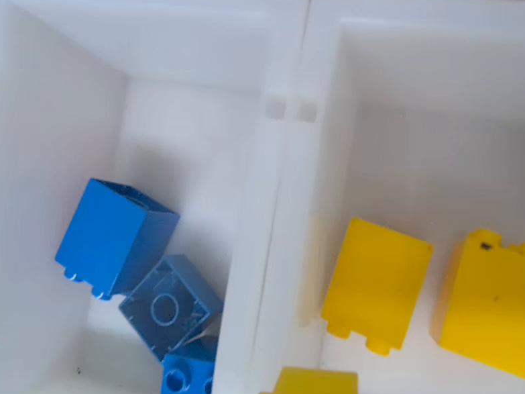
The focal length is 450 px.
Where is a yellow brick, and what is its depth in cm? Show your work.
Pixel: (501, 282)
Opposite edges: (478, 361), (512, 247)
Apparent size = sqrt((512 - 478)^2 + (361 - 247)^2) = 119 px
Physical size: about 3.9 cm
Depth = focal length * physical size / apparent size = 450 * 3.9 / 119 = 14.7 cm
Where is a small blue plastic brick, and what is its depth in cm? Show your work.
Pixel: (170, 307)
Opposite edges: (146, 276), (195, 336)
Apparent size = sqrt((195 - 146)^2 + (336 - 276)^2) = 77 px
Physical size: about 3.3 cm
Depth = focal length * physical size / apparent size = 450 * 3.3 / 77 = 19.3 cm
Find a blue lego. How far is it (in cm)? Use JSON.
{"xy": [188, 363], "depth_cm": 17.8}
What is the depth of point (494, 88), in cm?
15.9
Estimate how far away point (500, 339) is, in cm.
15.8
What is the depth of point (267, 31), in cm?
14.1
